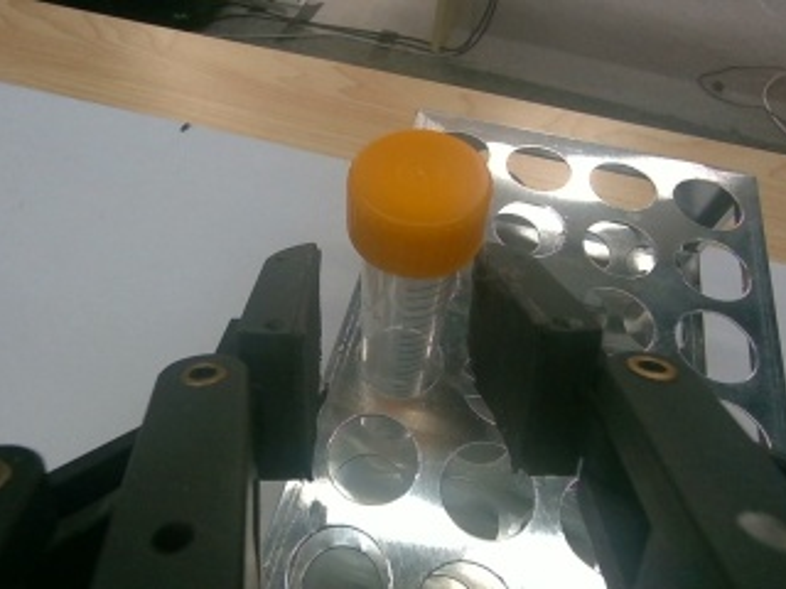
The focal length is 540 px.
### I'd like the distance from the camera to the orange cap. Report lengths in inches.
3.0 inches

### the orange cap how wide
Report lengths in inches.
0.8 inches

